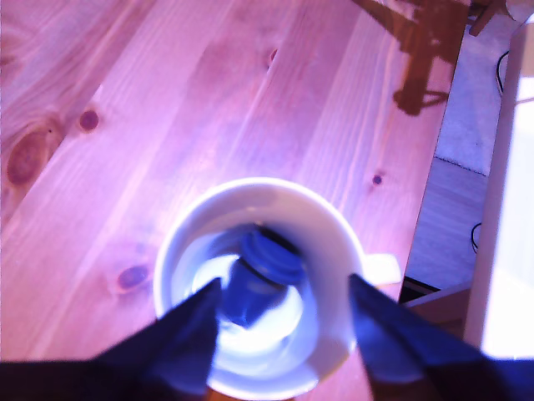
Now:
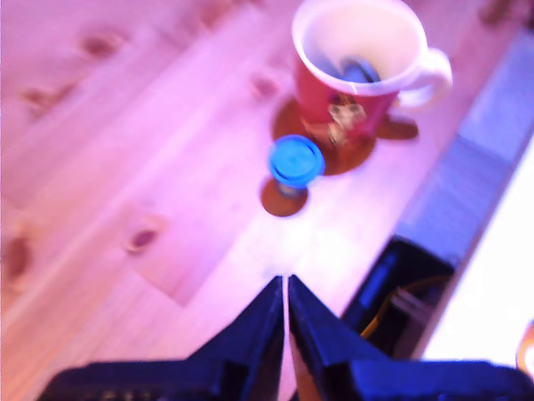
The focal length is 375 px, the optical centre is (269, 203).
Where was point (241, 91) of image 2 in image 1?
[128, 298]
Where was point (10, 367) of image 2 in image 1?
out of view
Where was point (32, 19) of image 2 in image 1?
out of view
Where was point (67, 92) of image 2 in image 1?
out of view
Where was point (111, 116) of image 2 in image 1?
out of view
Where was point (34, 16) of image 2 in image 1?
out of view
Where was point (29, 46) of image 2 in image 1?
out of view
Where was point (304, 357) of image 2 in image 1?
on the gripper
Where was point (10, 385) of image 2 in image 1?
out of view
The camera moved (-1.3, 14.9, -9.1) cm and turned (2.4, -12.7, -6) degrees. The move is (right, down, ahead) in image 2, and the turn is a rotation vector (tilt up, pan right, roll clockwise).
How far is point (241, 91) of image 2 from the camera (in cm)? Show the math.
In image 1: (128, 298)
Lens distortion: small
Corrected for the turn = (128, 298) rotated by (-2.4, 12.7, 6) degrees = (207, 298)
Disparity in y = 298 - 91 = 207 px
Pixels from centre = 298 - 203 = 95 px
Depth = (focal length * move down - pixels from centre * move ahead) / disparity = (375 * 14.9 - 95 * (-9.1)) / 207 = (5587.5 - (-864.5)) / 207 = 6452 / 207 = 31.2 cm
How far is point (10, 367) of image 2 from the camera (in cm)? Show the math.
In image 1: out of view, so can't triangulate
Estimated depth: about 23.9 cm
